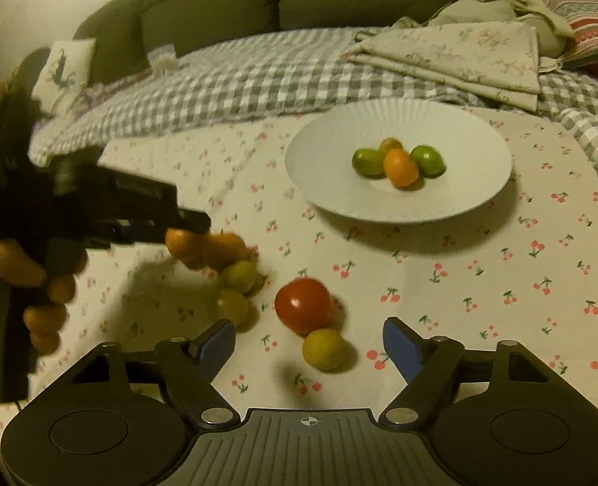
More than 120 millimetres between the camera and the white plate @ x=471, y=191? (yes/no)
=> Yes
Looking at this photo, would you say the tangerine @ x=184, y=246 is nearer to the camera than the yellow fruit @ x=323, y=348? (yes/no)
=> No
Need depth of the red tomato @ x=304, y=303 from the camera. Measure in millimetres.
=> I'd say 190 millimetres.
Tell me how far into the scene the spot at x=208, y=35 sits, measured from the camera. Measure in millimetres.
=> Roughly 872 millimetres.
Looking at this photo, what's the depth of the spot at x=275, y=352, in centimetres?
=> Around 20 centimetres.
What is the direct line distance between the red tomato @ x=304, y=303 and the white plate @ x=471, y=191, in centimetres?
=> Roughly 16 centimetres in a straight line.
